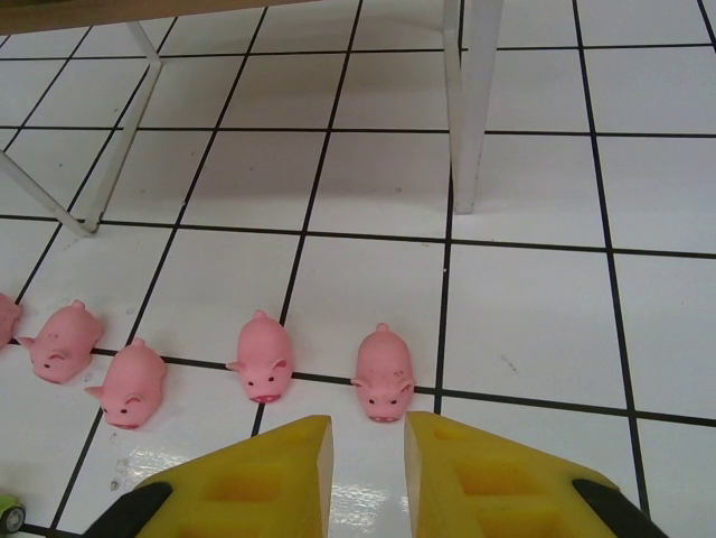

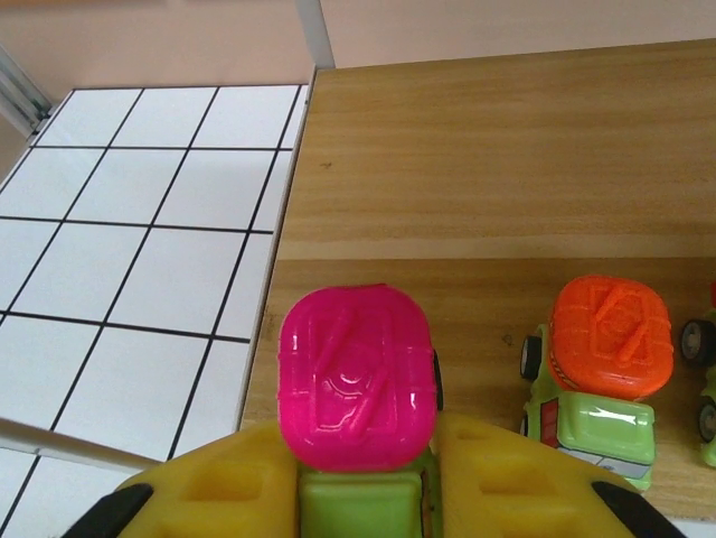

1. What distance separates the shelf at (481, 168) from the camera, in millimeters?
179
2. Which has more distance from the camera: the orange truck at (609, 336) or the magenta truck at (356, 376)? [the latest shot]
orange truck
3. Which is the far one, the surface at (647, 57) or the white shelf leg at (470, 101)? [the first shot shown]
surface at (647, 57)
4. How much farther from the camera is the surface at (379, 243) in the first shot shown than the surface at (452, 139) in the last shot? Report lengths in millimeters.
111
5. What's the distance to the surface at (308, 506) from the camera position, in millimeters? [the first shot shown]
62
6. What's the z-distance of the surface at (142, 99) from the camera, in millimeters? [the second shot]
514
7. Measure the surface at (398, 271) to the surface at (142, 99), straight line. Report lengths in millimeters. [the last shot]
489
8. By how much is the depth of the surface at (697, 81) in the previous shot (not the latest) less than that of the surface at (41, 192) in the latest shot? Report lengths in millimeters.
123
